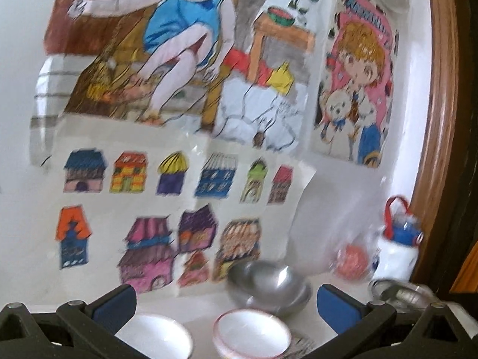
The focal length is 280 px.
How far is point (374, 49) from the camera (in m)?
0.442
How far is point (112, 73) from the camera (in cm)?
25.8
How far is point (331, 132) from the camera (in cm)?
45.2
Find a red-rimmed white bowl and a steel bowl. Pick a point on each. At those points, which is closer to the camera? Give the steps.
Red-rimmed white bowl: at (245, 335), depth ≈ 32.7 cm
Steel bowl: at (272, 288), depth ≈ 41.4 cm
Depths: 32.7 < 41.4
Closer: red-rimmed white bowl
